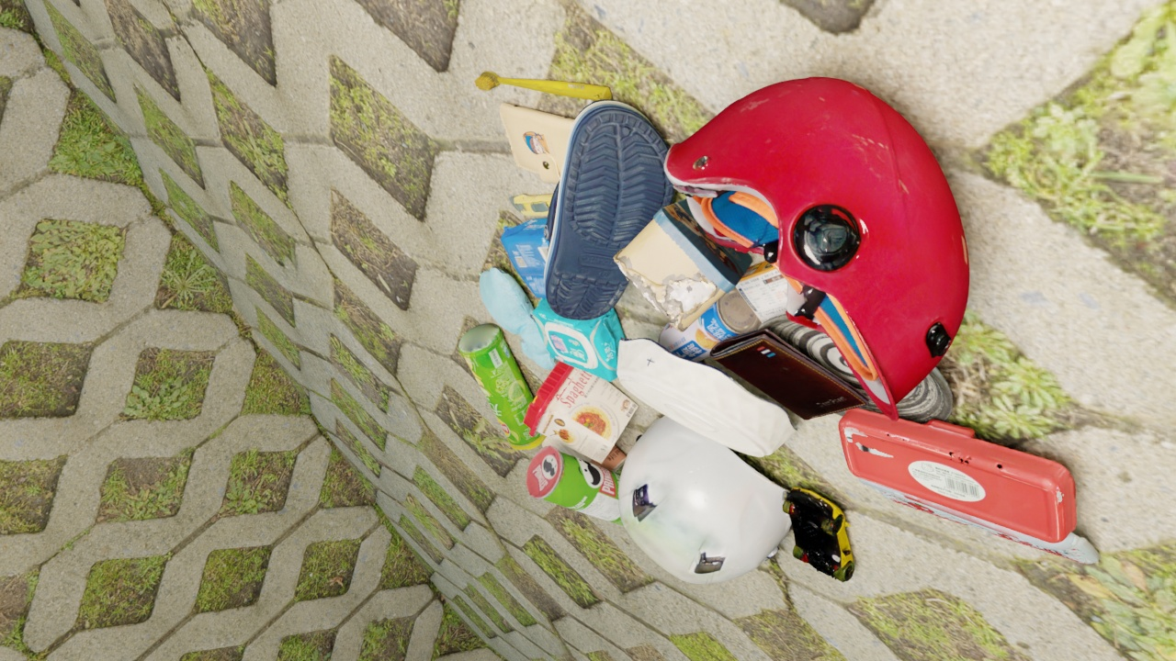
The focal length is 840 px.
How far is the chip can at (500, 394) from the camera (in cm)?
133.4
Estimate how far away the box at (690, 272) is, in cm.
72.6
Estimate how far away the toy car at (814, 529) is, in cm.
97.1
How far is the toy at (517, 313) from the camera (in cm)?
116.5
